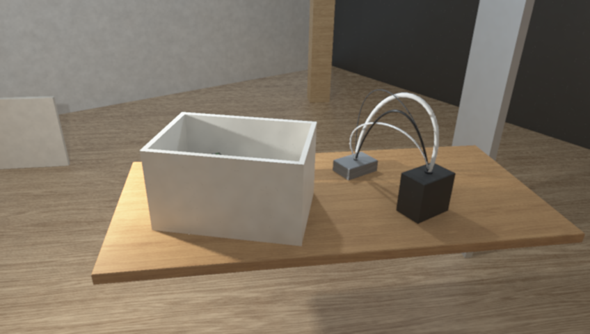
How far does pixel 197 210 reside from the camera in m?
1.08

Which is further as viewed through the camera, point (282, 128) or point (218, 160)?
point (282, 128)

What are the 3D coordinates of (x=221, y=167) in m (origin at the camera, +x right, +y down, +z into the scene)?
(-0.166, 0.001, 1.016)

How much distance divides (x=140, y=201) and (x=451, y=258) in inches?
66.73

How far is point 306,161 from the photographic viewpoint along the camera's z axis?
1.03 m

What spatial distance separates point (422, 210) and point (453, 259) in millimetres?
1323

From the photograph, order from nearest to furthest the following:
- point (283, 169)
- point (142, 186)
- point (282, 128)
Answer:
1. point (283, 169)
2. point (282, 128)
3. point (142, 186)

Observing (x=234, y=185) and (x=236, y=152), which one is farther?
(x=236, y=152)

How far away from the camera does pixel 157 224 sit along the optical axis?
1119 millimetres

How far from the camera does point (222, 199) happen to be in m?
1.05

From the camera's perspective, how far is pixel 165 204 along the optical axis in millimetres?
1087

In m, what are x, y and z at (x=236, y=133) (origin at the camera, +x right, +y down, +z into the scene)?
(-0.164, -0.094, 1.249)

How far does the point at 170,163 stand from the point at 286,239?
324 mm

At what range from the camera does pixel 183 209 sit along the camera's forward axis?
1085 millimetres

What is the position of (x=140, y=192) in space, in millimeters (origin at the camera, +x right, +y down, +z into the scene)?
(-444, 73, 1294)

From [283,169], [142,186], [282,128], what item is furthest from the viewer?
[142,186]

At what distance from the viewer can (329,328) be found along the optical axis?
1.90m

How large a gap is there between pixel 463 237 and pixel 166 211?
73.8 cm

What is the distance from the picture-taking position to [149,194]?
3.547 ft

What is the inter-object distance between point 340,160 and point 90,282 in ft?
4.73

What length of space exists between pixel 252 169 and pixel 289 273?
130.9cm

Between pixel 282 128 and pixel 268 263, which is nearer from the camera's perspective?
pixel 268 263

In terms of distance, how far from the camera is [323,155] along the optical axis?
1535 millimetres
